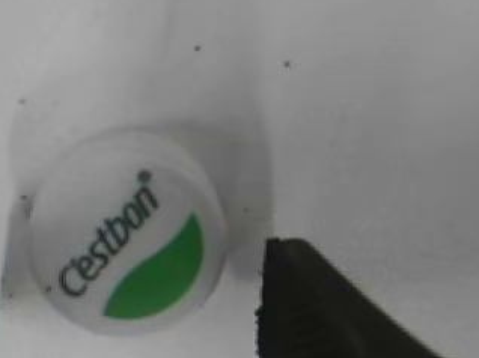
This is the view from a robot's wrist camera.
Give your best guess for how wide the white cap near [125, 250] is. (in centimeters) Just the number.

3

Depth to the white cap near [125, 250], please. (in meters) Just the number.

0.11

